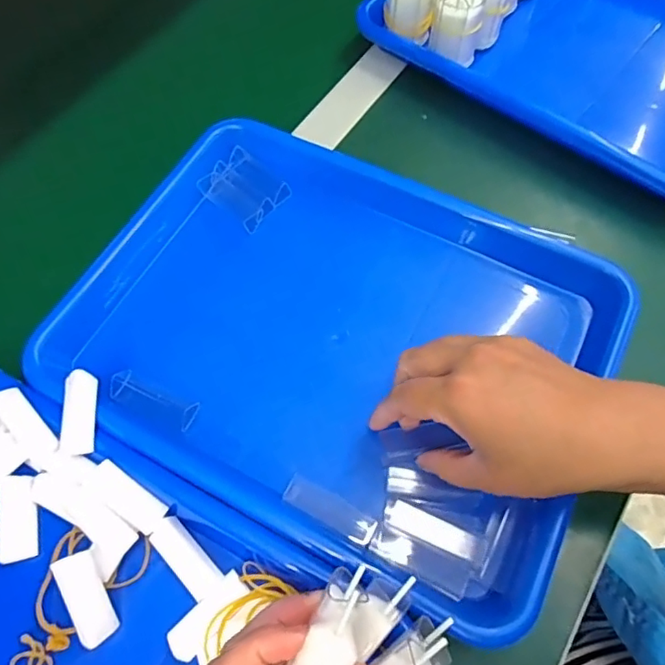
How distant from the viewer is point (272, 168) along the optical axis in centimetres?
41.5

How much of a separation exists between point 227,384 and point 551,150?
0.32 m

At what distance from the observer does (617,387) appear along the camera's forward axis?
264mm

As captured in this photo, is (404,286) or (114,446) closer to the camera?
(114,446)

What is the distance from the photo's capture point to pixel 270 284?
396 mm

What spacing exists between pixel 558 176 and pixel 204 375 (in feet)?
1.04

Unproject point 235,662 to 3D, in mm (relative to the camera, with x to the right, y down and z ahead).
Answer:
(-35, 121, 203)

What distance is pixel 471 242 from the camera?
386 millimetres

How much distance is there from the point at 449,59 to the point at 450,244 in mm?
167

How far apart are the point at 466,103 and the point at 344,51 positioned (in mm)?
139

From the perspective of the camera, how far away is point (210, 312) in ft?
1.27

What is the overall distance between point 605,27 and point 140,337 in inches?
19.90

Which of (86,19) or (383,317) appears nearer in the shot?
(383,317)

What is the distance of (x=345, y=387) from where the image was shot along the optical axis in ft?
1.16

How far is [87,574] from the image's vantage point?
0.961 feet

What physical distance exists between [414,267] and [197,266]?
15.8cm

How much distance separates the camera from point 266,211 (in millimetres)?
407

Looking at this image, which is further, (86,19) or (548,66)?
(86,19)

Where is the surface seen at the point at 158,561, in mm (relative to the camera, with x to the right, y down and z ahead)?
(-98, 129, 312)

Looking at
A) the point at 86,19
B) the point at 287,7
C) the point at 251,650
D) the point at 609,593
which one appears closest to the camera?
the point at 251,650

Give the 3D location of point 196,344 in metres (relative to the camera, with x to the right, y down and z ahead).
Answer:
(-0.093, 0.008, 0.374)

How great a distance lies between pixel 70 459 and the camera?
314 millimetres

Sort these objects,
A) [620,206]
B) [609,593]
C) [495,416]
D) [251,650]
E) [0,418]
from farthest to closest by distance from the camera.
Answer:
[620,206] > [609,593] > [0,418] > [495,416] > [251,650]
